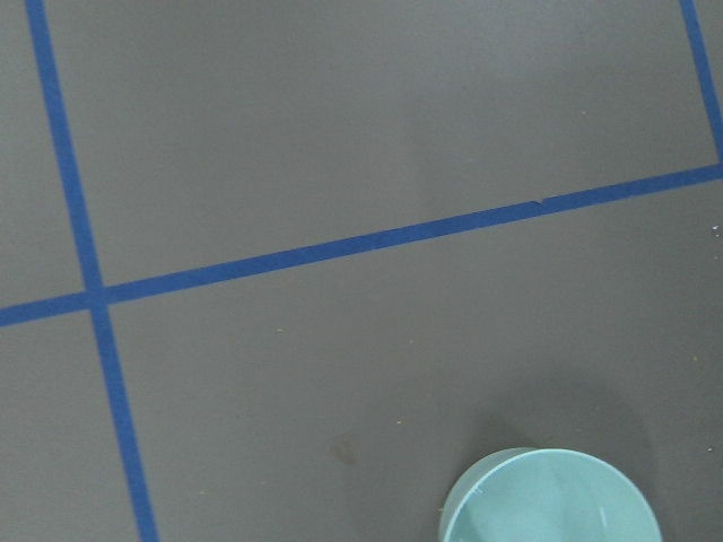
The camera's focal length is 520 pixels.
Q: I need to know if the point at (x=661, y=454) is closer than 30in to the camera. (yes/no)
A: yes
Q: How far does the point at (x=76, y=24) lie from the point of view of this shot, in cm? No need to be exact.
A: 36
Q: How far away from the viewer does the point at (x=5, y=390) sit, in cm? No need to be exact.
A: 36
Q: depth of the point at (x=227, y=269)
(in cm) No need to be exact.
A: 36
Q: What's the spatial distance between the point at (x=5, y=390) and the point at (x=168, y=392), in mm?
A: 112
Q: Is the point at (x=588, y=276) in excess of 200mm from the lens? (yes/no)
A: yes
